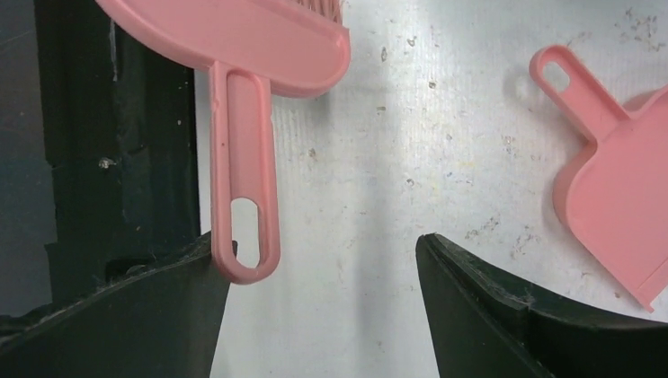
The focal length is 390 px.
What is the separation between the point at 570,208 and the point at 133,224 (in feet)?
1.130

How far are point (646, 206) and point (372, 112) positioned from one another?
0.729 ft

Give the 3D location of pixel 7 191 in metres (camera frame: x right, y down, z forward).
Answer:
(-0.291, 0.002, 0.342)

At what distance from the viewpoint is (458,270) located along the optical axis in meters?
0.105

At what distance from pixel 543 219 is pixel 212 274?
0.272 meters

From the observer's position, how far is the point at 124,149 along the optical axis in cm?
33.0

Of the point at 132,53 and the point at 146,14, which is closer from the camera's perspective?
the point at 146,14

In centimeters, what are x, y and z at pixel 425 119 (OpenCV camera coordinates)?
(7.2, -5.4, 30.9)

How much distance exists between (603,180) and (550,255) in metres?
0.070

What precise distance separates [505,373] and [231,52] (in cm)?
13.6

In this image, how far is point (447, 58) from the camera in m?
0.305

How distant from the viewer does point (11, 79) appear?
1.100 ft

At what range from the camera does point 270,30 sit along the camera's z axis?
16.7 centimetres

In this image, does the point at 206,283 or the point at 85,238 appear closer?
the point at 206,283

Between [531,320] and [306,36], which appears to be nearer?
[531,320]

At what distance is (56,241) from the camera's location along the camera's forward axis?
340mm

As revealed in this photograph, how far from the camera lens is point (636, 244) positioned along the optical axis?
298mm

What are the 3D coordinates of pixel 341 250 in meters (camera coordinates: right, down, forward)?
(0.006, 0.051, 0.320)

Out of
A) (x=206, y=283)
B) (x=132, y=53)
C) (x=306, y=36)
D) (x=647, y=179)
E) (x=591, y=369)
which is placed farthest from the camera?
(x=132, y=53)

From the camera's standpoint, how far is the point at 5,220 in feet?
1.126

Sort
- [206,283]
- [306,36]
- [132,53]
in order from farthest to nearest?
[132,53]
[306,36]
[206,283]

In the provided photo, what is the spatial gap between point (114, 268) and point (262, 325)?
0.138 metres

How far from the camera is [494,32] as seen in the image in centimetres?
30.1
